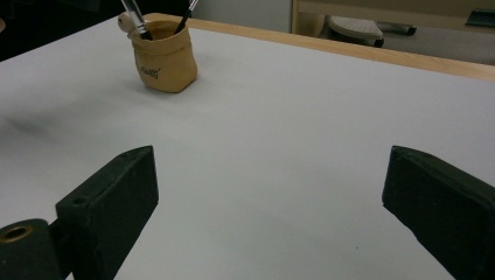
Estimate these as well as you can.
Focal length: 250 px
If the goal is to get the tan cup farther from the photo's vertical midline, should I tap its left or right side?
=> right
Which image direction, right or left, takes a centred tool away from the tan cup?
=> right
